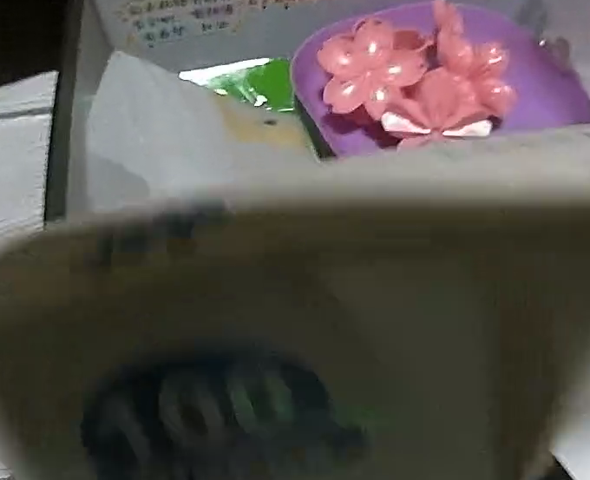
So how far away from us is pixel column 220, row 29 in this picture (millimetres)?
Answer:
Depth: 258 mm.
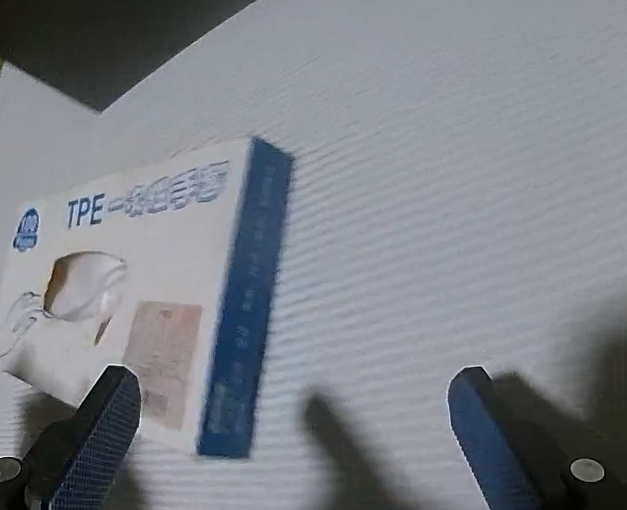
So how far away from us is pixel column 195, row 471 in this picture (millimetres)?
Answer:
Depth: 179 mm.
